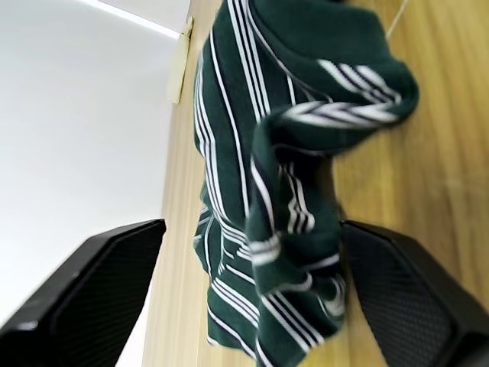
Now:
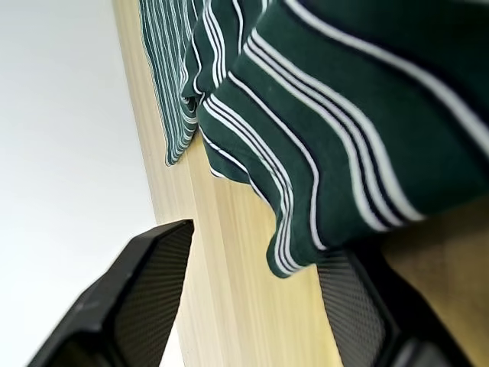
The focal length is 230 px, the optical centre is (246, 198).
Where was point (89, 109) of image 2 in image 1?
[136, 208]
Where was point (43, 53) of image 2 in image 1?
[117, 161]
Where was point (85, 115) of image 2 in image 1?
[132, 213]
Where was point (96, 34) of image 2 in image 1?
[163, 153]
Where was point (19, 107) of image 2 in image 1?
[80, 199]
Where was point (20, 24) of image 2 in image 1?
[105, 136]
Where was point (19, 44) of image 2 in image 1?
[99, 151]
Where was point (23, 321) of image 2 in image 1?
out of view
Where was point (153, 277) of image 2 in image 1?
on the gripper
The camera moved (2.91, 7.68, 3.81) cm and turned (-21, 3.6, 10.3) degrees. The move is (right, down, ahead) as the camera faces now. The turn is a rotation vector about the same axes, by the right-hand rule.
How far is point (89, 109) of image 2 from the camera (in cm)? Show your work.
Match in image 1: (136, 208)
Lens distortion: small
Without the rotation = (136, 208) rotated by (21, -3.6, -10.3) degrees = (109, 143)
Disparity in y = 143 − 109 = 34 px
Pixels from centre = 143 − 198 = -55 px
Depth = (focal length × move down − pixels from centre × move ahead) / disparity = (230 × 7.68 − (-55) × 3.81) / 34 = (1766.4 − (-209.55)) / 34 = 1975.95 / 34 = 58.1 cm
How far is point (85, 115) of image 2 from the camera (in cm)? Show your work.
Match in image 1: (132, 213)
Lens distortion: small
Without the rotation = (132, 213) rotated by (21, -3.6, -10.3) degrees = (107, 149)
Disparity in y = 149 − 115 = 34 px
Pixels from centre = 149 − 198 = -49 px
Depth = (focal length × move down − pixels from centre × move ahead) / disparity = (230 × 7.68 − (-49) × 3.81) / 34 = (1766.4 − (-186.69)) / 34 = 1953.09 / 34 = 57.4 cm
